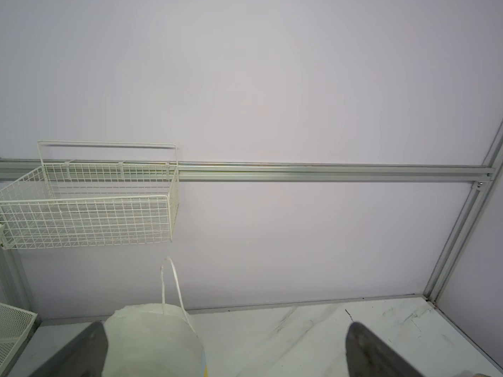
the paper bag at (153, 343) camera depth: 356 mm.
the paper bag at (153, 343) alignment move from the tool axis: Left: 110 mm, down: 251 mm.
